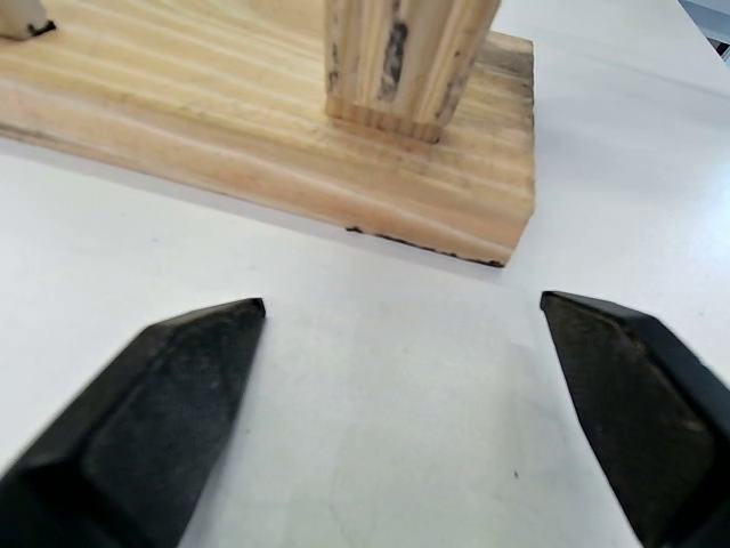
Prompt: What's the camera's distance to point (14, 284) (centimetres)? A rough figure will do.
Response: 10 centimetres

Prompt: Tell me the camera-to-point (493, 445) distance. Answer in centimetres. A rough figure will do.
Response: 9 centimetres

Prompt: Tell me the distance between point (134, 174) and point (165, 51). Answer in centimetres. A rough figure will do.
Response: 5 centimetres

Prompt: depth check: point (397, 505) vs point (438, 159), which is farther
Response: Point (438, 159)

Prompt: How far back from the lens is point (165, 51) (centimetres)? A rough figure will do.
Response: 13 centimetres

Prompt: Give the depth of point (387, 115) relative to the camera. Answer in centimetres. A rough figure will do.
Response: 12 centimetres

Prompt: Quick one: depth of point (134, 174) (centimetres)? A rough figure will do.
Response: 13 centimetres

